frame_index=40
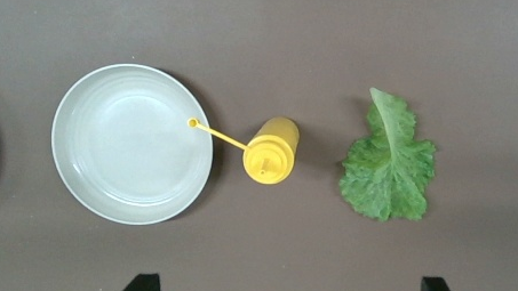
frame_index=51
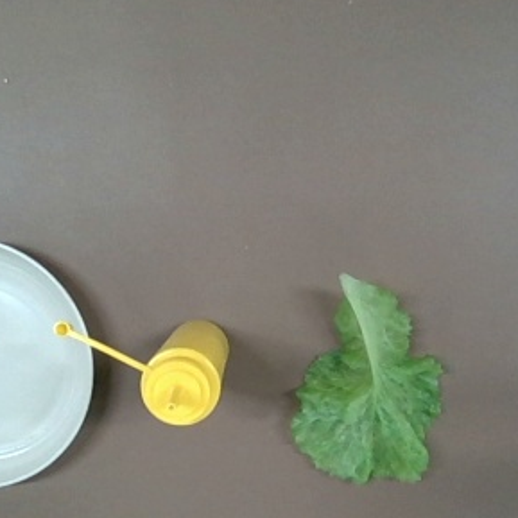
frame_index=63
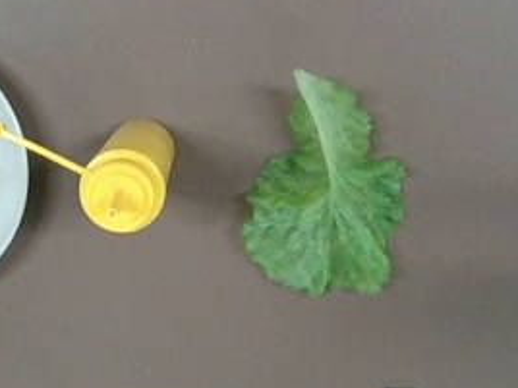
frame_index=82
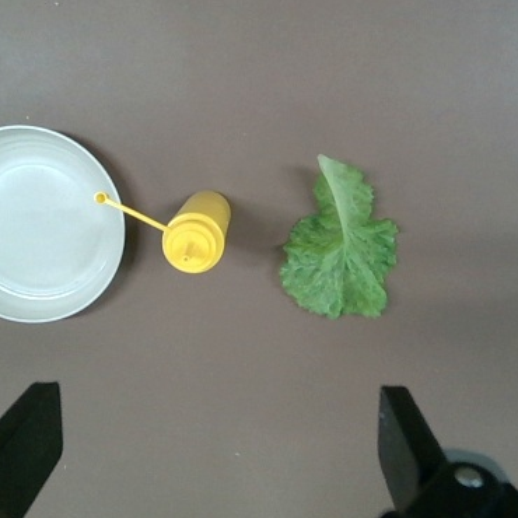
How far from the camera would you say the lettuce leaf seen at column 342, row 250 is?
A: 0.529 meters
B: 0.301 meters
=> A
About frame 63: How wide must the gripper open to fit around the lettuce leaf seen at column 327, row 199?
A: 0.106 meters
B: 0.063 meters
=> A
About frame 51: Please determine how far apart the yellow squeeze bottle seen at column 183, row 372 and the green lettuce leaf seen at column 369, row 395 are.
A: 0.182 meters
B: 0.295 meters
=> A
